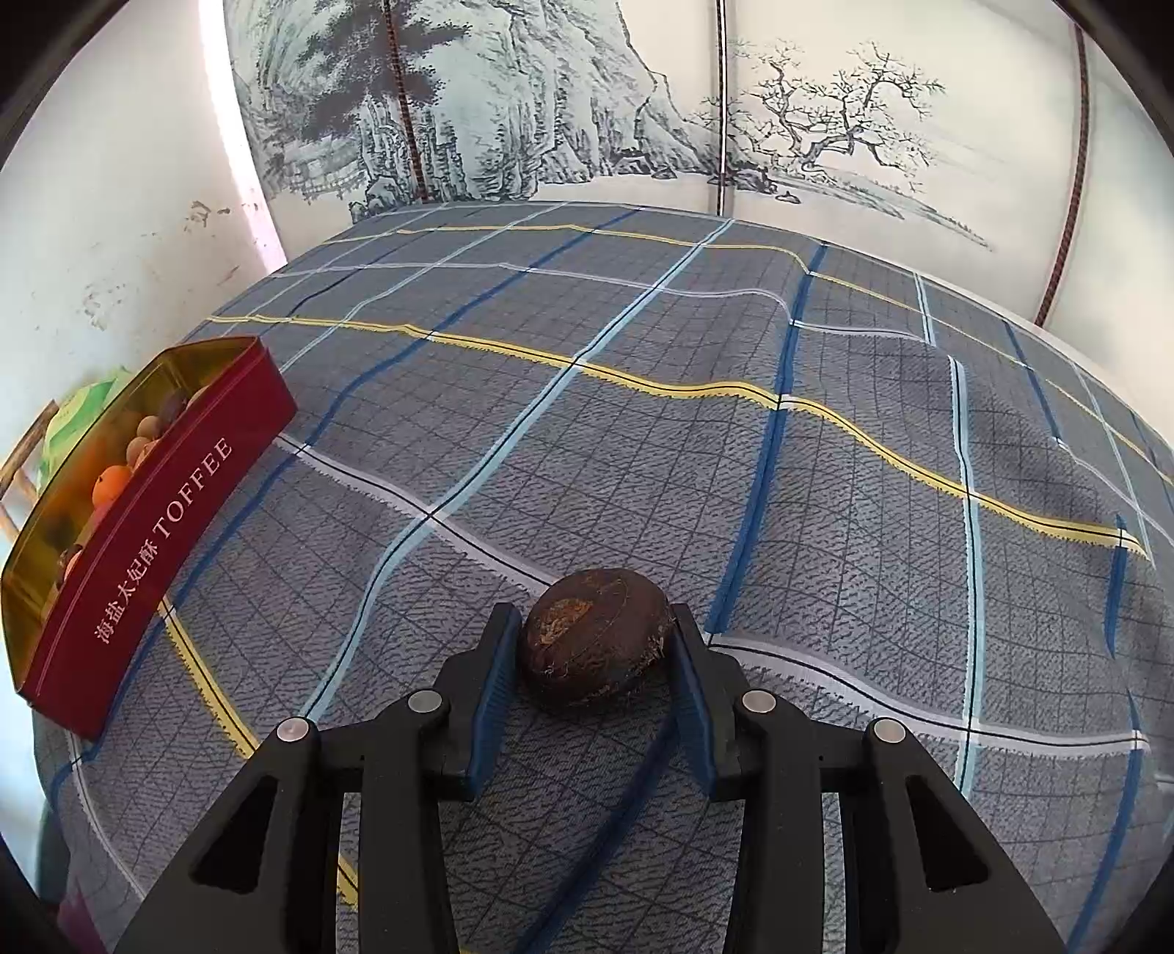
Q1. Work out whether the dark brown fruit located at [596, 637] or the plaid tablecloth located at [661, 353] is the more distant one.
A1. plaid tablecloth

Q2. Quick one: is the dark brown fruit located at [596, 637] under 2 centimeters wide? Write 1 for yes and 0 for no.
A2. 0

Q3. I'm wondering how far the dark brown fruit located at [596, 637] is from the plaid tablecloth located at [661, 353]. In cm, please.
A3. 17

